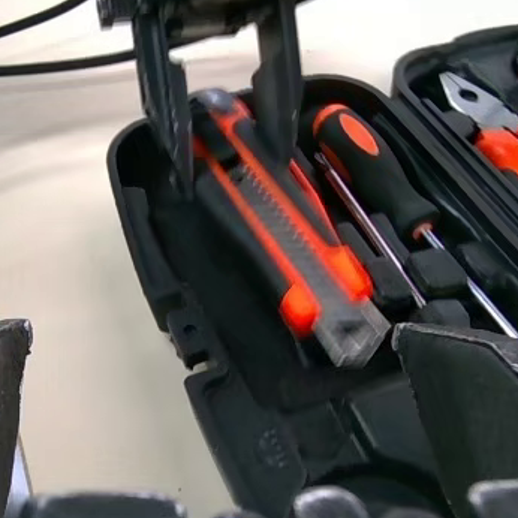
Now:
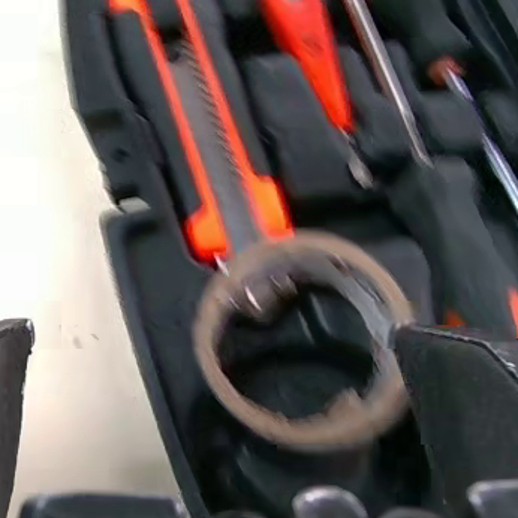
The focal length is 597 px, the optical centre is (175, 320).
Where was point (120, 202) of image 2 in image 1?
[193, 367]
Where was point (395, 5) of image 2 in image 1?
[373, 187]
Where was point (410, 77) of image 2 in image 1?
[399, 240]
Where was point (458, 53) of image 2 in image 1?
[431, 217]
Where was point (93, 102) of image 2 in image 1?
[160, 288]
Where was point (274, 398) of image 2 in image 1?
hidden
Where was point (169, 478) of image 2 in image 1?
out of view
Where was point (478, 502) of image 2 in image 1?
on the gripper
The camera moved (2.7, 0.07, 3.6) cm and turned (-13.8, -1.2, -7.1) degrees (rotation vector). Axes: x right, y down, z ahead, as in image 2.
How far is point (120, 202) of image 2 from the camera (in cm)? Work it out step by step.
Same point in image 1: (193, 367)
Lens distortion: small
With the camera's turn undone = (193, 367) rotated by (13.8, 1.2, 7.1) degrees = (209, 225)
Shift in x = 209 - 120 = 89 px
Pixels from centre = 209 - 175 = 34 px
Depth = (focal length * move right - pixels from centre * move ahead) / shift = (597 * 2.7 - 34 * 3.6) / 89 = (1611.9 - 122.4) / 89 = 1489.5 / 89 = 16.7 cm
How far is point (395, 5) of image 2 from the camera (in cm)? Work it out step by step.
Same point in image 1: (373, 187)
Lens distortion: small
With the camera's turn undone = (373, 187) rotated by (13.8, 1.2, 7.1) degrees = (430, 53)
Shift in y = 53 - 5 = 48 px
Pixels from centre = 53 - 320 = -267 px
Depth = (focal length * move down - pixels from centre * move ahead) / shift = (597 * 0.07 - (-267) * 3.6) / 48 = (41.79 - (-961.2)) / 48 = 1002.99 / 48 = 20.9 cm
